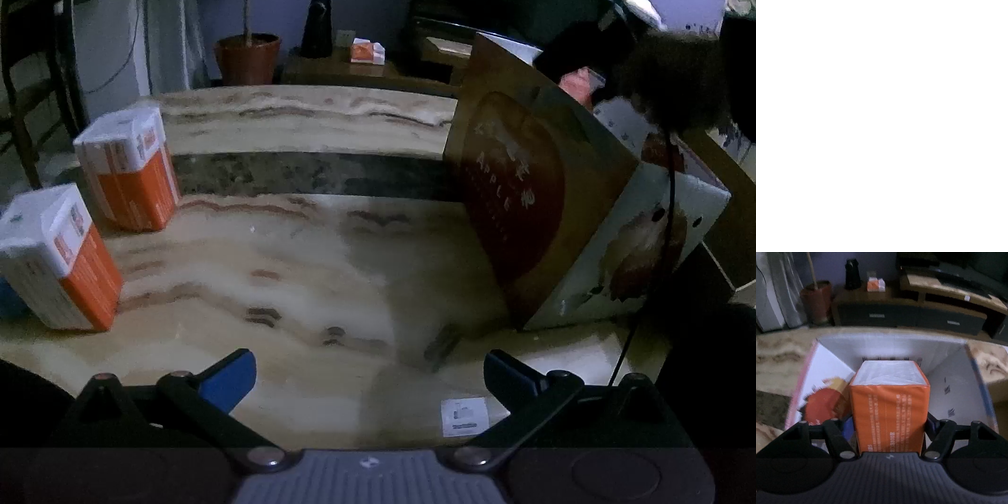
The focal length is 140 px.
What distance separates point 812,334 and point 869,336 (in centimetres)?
42.0

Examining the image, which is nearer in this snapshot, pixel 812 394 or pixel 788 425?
pixel 788 425

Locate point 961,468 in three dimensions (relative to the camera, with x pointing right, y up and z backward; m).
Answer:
(0.032, -0.037, -0.043)

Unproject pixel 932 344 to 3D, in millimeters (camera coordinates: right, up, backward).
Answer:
(65, 44, -176)

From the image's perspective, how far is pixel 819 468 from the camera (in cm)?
4.7

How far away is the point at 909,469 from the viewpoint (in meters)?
0.049

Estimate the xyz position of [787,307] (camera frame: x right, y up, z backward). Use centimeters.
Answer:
(-82.0, 59.1, -92.6)

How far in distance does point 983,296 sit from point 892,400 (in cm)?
117.9

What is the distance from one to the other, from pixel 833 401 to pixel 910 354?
119mm

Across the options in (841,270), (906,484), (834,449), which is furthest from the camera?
(841,270)

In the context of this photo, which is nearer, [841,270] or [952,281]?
[952,281]

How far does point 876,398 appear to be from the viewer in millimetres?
95

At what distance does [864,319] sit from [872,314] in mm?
74

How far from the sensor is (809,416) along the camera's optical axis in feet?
0.420

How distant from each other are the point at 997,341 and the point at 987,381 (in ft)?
3.356

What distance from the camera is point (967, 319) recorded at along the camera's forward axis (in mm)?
886

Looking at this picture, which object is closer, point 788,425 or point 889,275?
point 788,425

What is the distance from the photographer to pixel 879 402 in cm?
9.6

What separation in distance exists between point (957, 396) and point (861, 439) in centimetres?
13.0

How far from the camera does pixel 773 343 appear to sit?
47.6 cm

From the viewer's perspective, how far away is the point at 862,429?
0.330 feet

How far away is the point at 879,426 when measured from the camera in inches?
3.96

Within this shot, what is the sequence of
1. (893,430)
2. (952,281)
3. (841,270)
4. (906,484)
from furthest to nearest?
(841,270) > (952,281) > (893,430) > (906,484)
